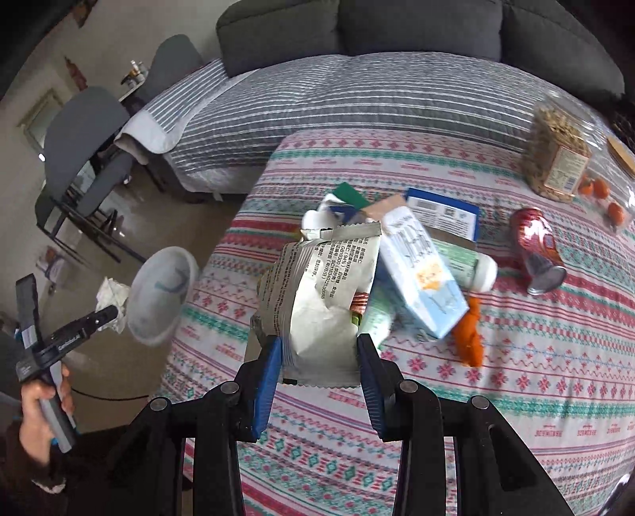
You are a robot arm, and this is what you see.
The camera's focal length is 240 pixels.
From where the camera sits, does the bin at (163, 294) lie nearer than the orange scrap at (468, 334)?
no
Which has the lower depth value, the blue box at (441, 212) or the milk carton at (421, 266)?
The milk carton, by the look of it.
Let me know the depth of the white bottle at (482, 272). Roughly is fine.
Somewhere near 19 centimetres.
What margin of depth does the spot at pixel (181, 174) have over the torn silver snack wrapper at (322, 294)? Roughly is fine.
Estimated 61 centimetres.
